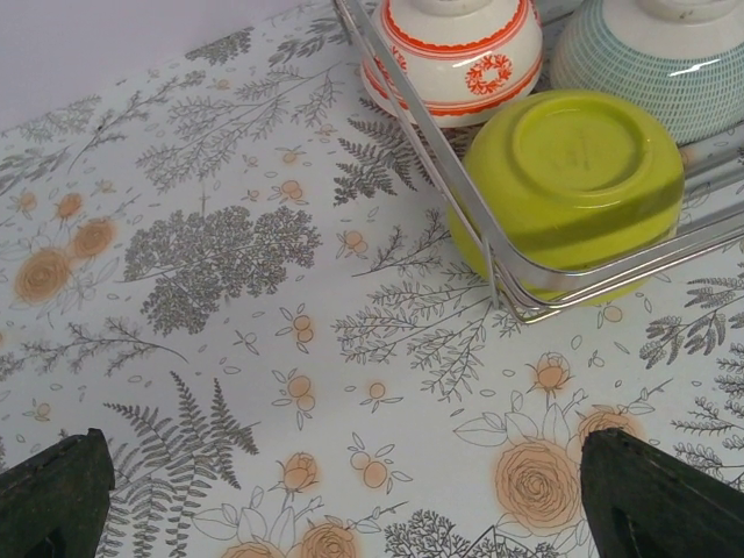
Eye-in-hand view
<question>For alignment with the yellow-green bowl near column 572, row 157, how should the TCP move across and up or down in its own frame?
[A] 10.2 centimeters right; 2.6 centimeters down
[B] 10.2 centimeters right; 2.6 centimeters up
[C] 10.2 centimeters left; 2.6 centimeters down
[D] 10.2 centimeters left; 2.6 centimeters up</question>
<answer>B</answer>
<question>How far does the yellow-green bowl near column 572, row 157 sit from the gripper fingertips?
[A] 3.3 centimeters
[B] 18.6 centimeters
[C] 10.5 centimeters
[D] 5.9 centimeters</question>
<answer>B</answer>
